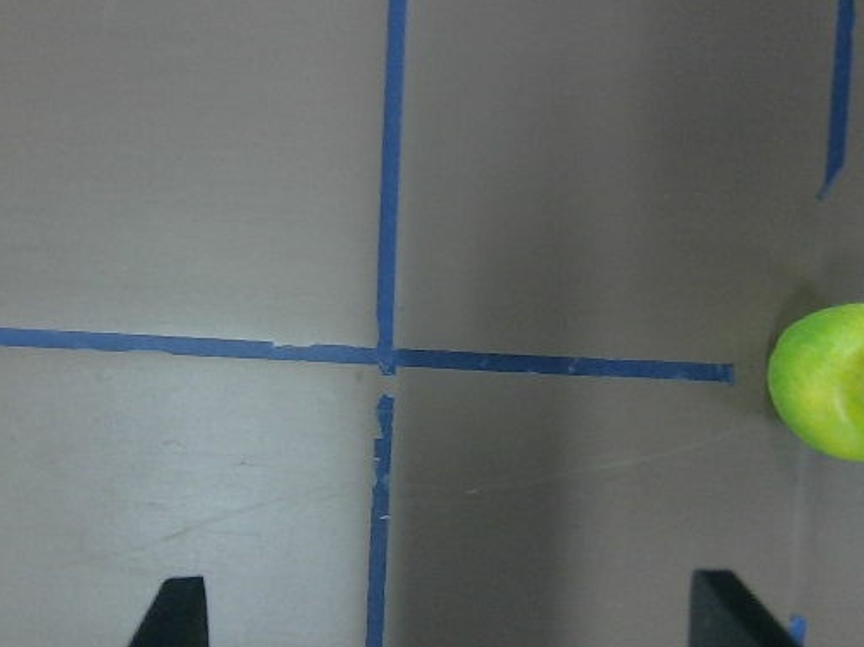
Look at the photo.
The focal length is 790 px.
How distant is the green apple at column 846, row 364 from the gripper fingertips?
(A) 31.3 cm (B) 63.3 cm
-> A
